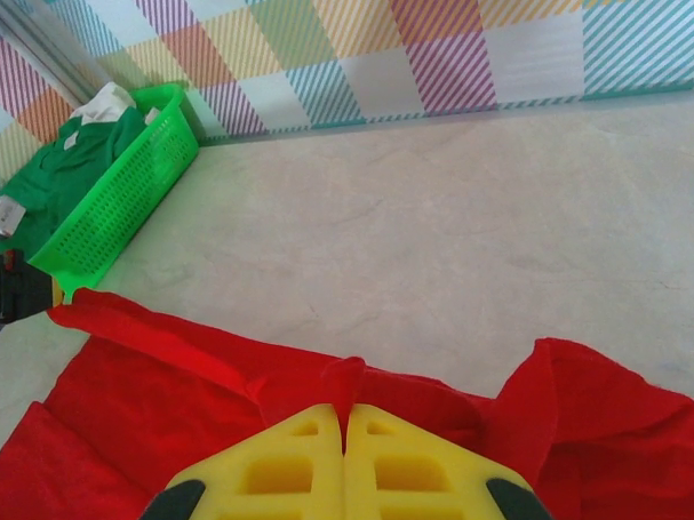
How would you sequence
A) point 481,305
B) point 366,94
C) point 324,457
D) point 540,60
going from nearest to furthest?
point 324,457 → point 481,305 → point 540,60 → point 366,94

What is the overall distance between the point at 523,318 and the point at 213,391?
27.2 centimetres

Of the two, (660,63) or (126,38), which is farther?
(126,38)

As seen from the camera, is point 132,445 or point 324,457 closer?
point 324,457

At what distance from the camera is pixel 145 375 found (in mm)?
456

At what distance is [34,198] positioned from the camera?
25.31 inches

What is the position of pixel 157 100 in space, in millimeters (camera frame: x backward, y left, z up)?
(-691, 296, 250)

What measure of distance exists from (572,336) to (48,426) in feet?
1.675

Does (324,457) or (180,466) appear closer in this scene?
(324,457)

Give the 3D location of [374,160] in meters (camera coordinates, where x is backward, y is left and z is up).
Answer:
(-0.520, -0.032, 0.115)

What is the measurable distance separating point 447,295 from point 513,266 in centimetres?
5.7

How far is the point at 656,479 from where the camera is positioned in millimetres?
238

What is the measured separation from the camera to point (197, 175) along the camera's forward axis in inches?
26.78

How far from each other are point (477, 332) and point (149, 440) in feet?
1.001

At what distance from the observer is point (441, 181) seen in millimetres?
455

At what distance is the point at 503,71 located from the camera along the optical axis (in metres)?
0.476

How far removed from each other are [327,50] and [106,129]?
35.2 cm

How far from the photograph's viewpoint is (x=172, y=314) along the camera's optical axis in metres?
0.502

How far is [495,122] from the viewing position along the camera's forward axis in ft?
1.560

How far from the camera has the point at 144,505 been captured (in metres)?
0.357

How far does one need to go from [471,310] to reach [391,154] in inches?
9.11

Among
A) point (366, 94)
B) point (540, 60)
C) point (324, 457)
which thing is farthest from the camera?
point (366, 94)

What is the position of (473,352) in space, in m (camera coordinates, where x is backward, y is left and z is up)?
(-0.333, -0.093, -0.068)
